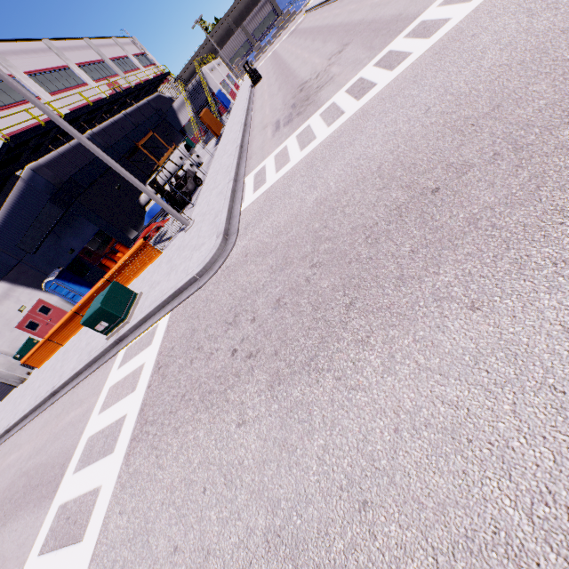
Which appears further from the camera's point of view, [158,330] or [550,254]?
[158,330]

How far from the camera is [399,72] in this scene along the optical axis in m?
7.40

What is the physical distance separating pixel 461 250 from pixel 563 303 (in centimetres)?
110

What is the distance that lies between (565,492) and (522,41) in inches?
256

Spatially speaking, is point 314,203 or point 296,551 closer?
point 296,551

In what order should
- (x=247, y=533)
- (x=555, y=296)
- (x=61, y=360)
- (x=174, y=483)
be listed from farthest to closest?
1. (x=61, y=360)
2. (x=174, y=483)
3. (x=247, y=533)
4. (x=555, y=296)

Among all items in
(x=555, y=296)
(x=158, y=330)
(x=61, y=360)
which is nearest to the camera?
(x=555, y=296)

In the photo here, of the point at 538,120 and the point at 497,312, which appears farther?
the point at 538,120

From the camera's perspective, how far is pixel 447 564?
1.99 meters

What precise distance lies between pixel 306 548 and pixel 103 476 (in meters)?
5.17

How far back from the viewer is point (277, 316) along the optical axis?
4.91 metres

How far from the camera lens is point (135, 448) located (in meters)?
5.55

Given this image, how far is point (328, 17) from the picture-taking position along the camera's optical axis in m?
23.6

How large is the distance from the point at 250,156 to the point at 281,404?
40.7ft

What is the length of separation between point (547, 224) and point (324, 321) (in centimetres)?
267

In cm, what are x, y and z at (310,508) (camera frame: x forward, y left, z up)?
(280, -26, -220)

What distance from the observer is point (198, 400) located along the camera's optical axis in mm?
5066

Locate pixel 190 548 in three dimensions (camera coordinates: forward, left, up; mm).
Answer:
(3439, 1134, -3198)

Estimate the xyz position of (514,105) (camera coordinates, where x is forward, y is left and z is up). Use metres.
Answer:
(4.04, -3.27, 2.55)

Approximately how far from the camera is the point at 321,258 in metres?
5.04

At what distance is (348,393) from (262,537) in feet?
5.58

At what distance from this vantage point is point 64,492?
6523 mm

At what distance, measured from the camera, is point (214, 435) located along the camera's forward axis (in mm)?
4289
